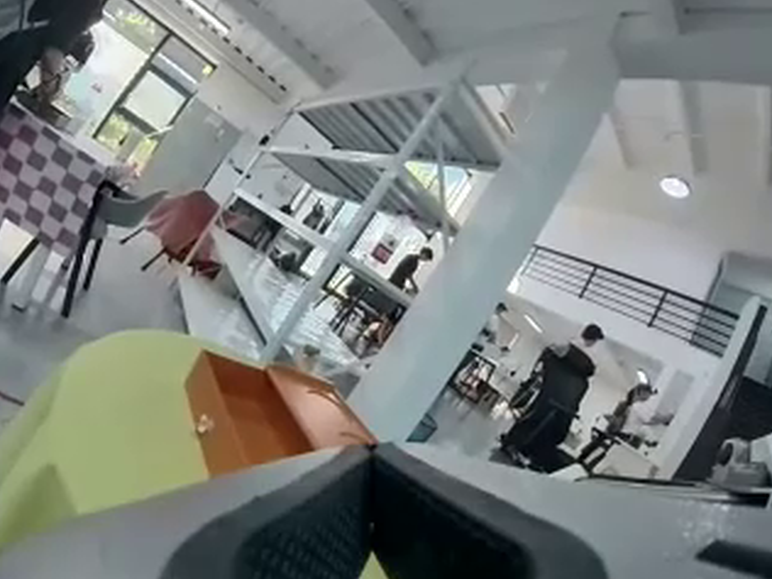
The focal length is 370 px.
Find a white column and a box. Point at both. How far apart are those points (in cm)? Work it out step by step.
White column: at (416, 362), depth ≈ 148.9 cm
Box: at (252, 414), depth ≈ 51.1 cm
Difference in the image plane ≈ 44.1 cm
Depth difference = 148.9 − 51.1 = 97.8 cm
Total distance = √(difference in the image plane² + depth difference²) = √(44.1² + 97.8²) = 107.3 cm
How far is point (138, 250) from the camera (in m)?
3.203
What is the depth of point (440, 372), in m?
1.562
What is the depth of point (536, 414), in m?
2.315
